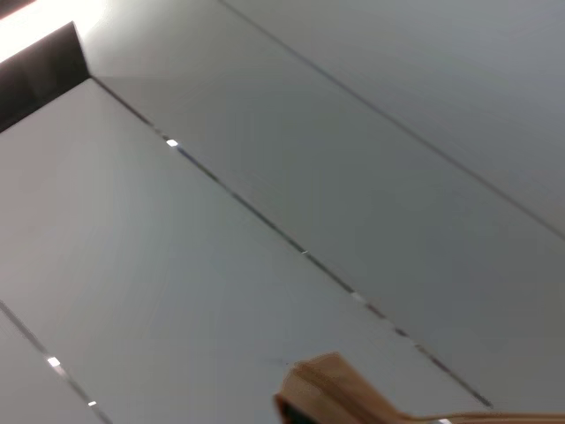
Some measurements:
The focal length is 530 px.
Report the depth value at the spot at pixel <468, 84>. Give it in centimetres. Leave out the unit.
47.4
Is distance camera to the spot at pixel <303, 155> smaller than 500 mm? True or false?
false
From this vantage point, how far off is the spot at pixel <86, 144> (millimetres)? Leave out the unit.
1013
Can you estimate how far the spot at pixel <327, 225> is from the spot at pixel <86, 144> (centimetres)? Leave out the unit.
50.5
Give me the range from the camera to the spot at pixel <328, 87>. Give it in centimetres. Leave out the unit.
61.0
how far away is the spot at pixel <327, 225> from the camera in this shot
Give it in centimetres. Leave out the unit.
80.8
